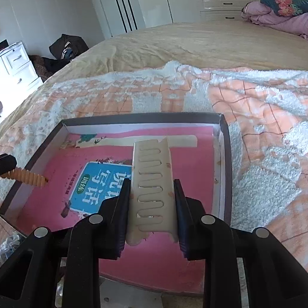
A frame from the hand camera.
- the box at (224, 152) or the cream hair clip at (152, 191) nearer to camera
A. the box B. the cream hair clip
- B.
- open gripper how much for the cream hair clip at (152, 191)?
A. 4.8 cm B. 2.5 cm
- B.
